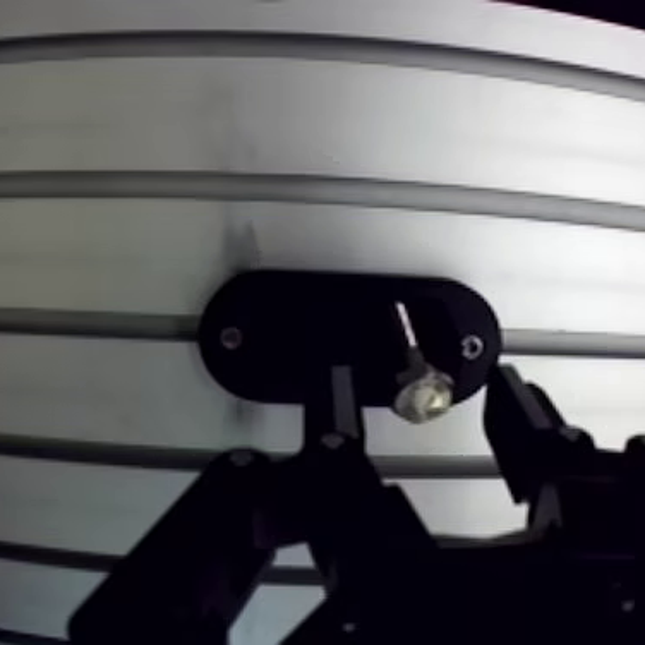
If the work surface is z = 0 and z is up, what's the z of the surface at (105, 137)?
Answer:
About 0.0 inches.
